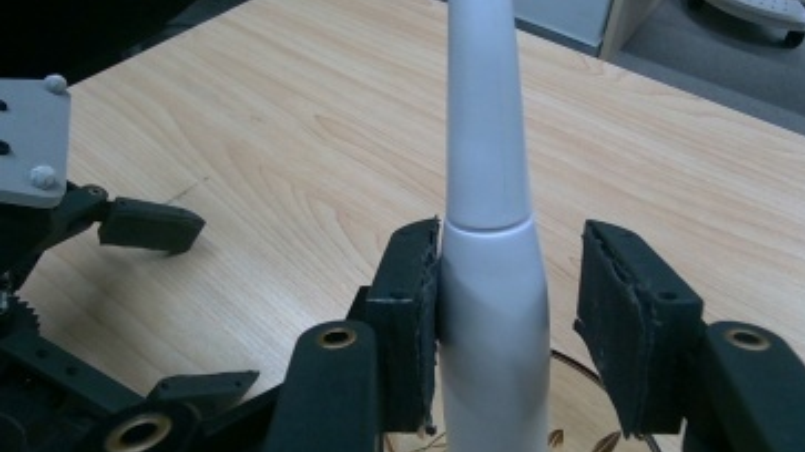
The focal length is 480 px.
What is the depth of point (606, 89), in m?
0.355
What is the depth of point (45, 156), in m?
0.133
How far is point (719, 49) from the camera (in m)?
1.440
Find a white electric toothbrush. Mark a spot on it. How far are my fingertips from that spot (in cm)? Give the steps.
Where the fingertips would meet: pixel (507, 256), depth ≈ 11.2 cm
White electric toothbrush: pixel (495, 300), depth ≈ 8.7 cm
Ahead = object depth - fingertip depth = 8.7 - 11.2 = -2.5 cm
Right of the fingertips ≈ -0.4 cm
Down from the fingertips ≈ 0.6 cm
Distance = √(ahead² + right² + down²) = √((-2.5)² + (-0.4)² + 0.6²) = 2.6 cm
